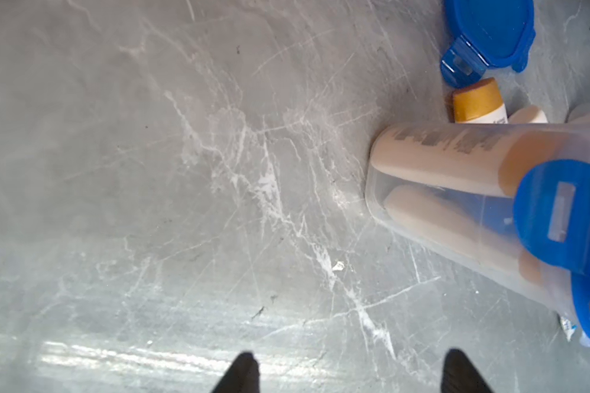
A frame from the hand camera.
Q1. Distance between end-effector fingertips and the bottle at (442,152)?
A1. 4.9 inches

